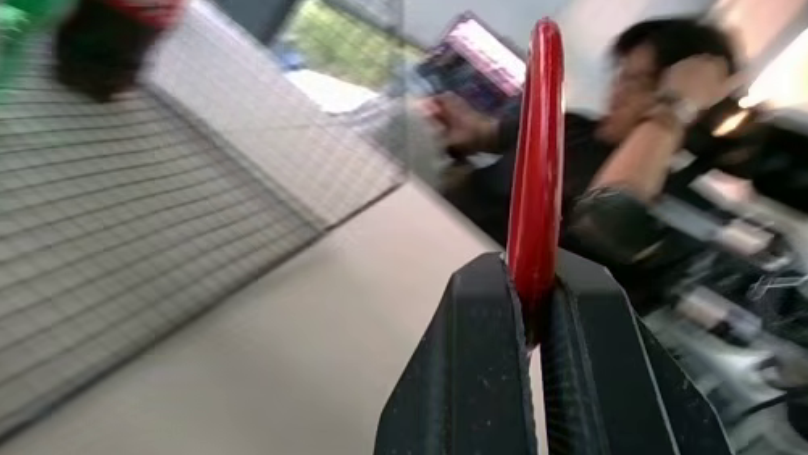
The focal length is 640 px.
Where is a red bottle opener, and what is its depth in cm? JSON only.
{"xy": [536, 146], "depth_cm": 8.4}
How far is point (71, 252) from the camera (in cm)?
28.3
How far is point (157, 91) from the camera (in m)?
0.475
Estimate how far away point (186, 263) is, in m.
0.336
